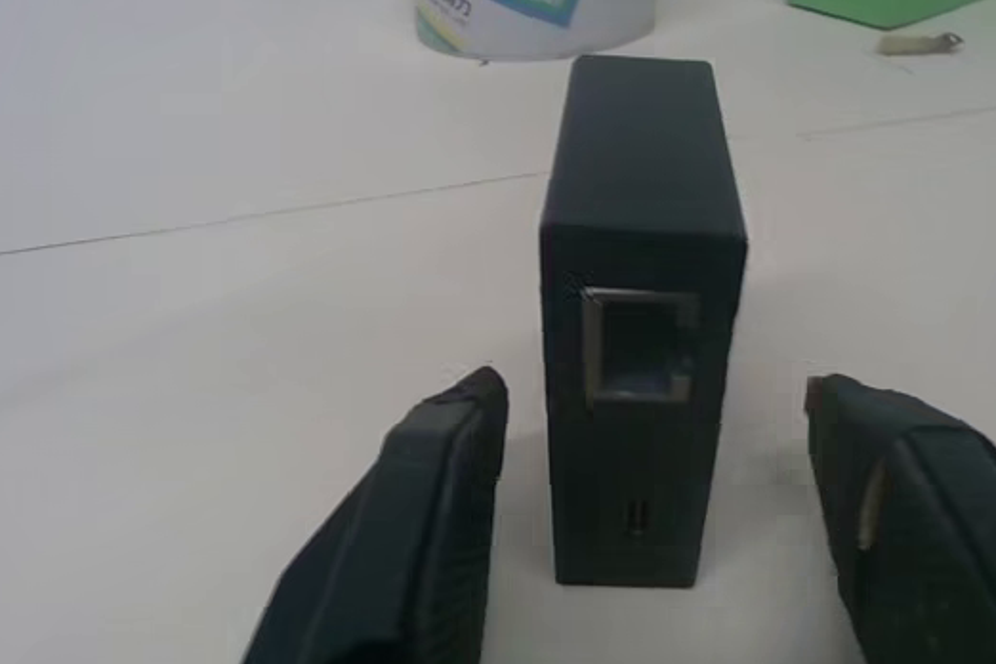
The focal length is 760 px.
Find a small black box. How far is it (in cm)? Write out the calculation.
Pixel: (632, 373)
Opposite edges: (544, 322), (733, 322)
Size in the image = 733 − 544 = 189 px
Real size ≈ 2.0 cm
Distance = focal length × real size ÷ size in the image = 760 × 2.0 ÷ 189 = 8.0 cm
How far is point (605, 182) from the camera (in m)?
0.08
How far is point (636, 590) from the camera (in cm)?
10.0
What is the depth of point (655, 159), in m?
0.09
